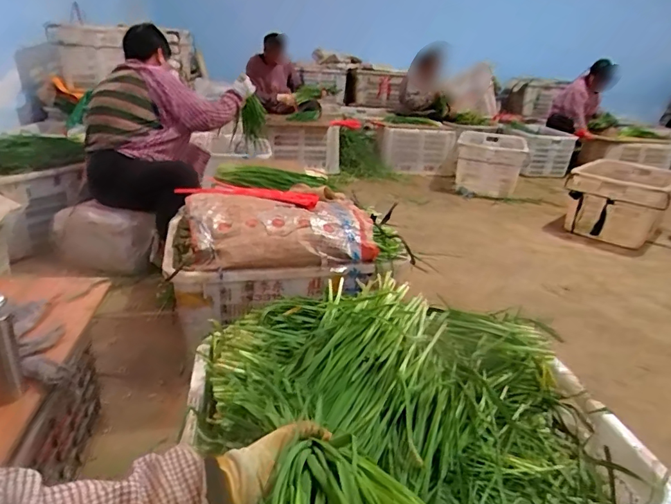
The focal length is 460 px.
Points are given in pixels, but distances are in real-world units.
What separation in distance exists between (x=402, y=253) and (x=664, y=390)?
1.00m

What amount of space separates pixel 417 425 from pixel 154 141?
1.64 metres

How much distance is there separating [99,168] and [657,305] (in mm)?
2643

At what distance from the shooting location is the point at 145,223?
1.90m

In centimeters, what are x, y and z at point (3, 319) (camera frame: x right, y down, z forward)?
(-56.2, 11.5, 78.1)

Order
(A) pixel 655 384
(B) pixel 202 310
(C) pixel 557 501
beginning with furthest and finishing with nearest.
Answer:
(A) pixel 655 384 → (B) pixel 202 310 → (C) pixel 557 501

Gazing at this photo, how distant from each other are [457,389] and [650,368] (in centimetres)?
128.4

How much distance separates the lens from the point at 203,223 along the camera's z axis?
1.19 metres

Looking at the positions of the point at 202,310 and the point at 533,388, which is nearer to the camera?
the point at 533,388

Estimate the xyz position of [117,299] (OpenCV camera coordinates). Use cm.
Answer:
(-80.4, 17.5, 170.6)

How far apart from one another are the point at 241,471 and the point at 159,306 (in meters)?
1.37

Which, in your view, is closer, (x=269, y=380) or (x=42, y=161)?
(x=269, y=380)

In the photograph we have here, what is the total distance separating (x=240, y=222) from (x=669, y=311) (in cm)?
211.8

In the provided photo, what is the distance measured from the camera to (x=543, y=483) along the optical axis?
713 millimetres

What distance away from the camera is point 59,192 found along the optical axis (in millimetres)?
1940

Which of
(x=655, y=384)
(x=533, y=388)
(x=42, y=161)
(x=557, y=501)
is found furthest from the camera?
(x=42, y=161)

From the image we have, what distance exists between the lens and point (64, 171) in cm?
195.7

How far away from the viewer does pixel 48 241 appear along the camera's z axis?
191.1 cm

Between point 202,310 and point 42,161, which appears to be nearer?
point 202,310

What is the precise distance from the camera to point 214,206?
1.28 meters

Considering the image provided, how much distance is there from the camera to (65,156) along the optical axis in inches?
79.08

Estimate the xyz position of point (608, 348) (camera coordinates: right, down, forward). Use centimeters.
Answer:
(103.4, 36.3, 174.5)

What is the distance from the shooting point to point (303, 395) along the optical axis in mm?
652
